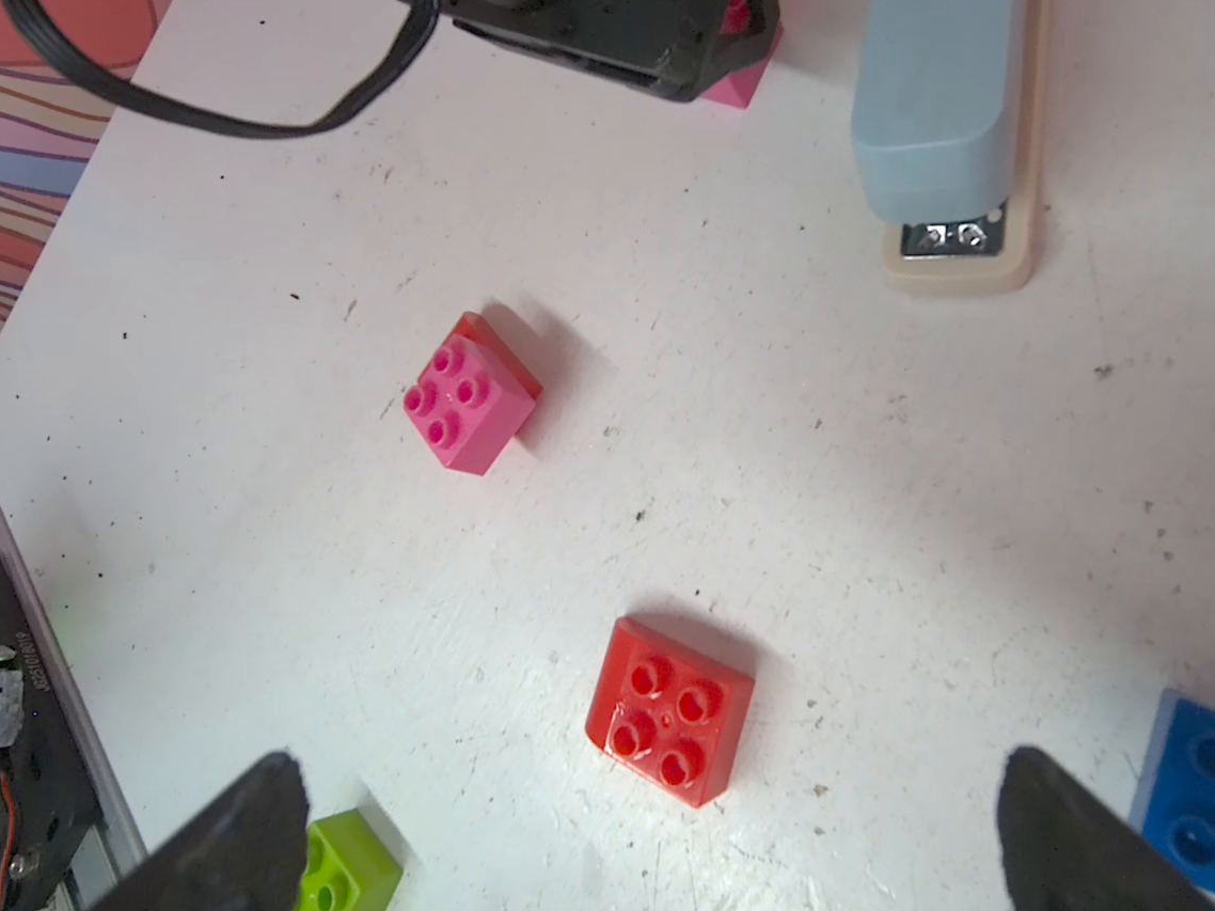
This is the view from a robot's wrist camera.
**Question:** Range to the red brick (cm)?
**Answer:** ~20.4 centimeters

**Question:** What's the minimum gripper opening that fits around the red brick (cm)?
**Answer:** ~4.5 centimeters

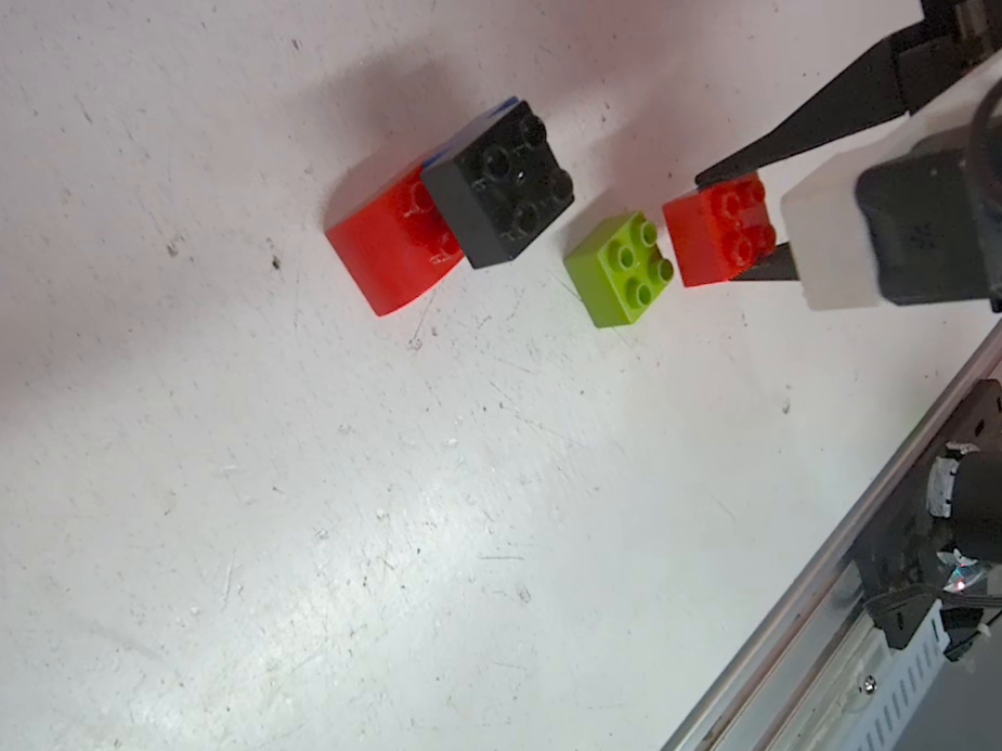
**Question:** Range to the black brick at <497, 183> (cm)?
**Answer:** ~20.4 centimeters

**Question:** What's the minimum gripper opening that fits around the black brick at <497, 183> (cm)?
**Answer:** ~3.7 centimeters

